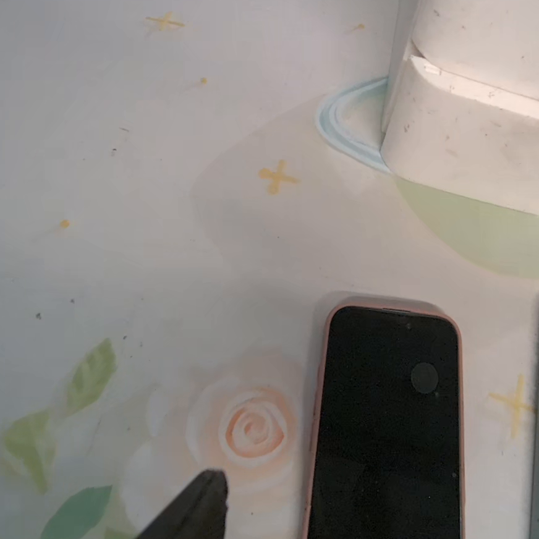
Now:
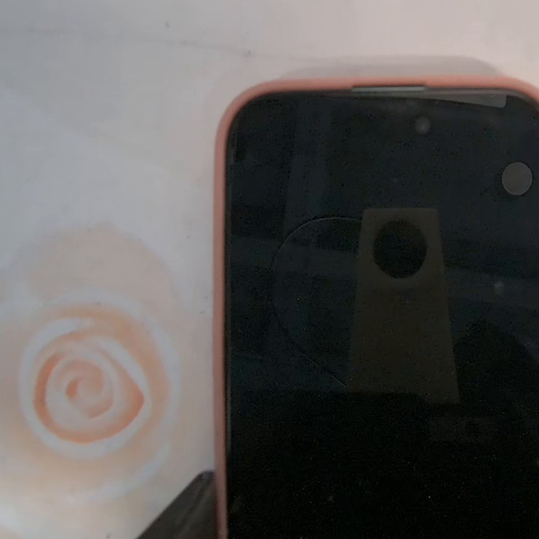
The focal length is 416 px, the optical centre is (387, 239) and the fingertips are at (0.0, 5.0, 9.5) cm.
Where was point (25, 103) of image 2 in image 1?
[252, 290]
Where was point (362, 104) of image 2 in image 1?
[385, 315]
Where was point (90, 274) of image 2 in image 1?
[267, 371]
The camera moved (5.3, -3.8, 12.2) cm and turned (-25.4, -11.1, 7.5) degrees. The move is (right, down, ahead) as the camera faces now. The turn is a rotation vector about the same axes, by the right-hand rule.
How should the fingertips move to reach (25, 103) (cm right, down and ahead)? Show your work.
Match in image 1: (252, 290)
Lens distortion: small
Without the rotation = (252, 290) rotated by (25.4, 11.1, -7.5) degrees = (330, 115)
Disparity in x = 330 - 25 = 305 px
Pixels from centre = 330 - 387 = -57 px
Depth = (focal length * move right - pixels from centre * move ahead) / disparity = (416 * 5.3 - (-57) * 12.2) / 305 = (2204.8 - (-695.4)) / 305 = 2900.2 / 305 = 9.5 cm
Right of the camera: about -8.3 cm
Down from the camera: about -2.9 cm
From the fingertips = (right, down, depth) - fingertips = (-8.3, -2.9, 9.5) - (0.0, 5.0, 9.5) = (-8.3, -7.9, 0.0) cm
Would the fingertips close on that exact spot? no
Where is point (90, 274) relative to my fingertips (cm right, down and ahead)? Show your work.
Match in image 1: (267, 371)
Lens distortion: small
Without the rotation = (267, 371) rotated by (25.4, 11.1, -7.5) degrees = (360, 189)
Disparity in x = 360 - 90 = 270 px
Pixels from centre = 360 - 387 = -27 px
Depth = (focal length * move right - pixels from centre * move ahead) / disparity = (416 * 5.3 - (-27) * 12.2) / 270 = (2204.8 - (-329.4)) / 270 = 2534.2 / 270 = 9.4 cm
Right of the camera = (x - centre x) * depth / focal length = (90 - 387) * 9.4 / 416 = -6.7 cm
Down from the camera = (y - centre y) * depth / focal length = (274 - 239) * 9.4 / 416 = 0.8 cm
From the fingertips = (right, down, depth) - fingertips = (-6.7, 0.8, 9.4) - (0.0, 5.0, 9.5) = (-6.7, -4.2, -0.1) cm
Would the fingertips close on that exact spot? no
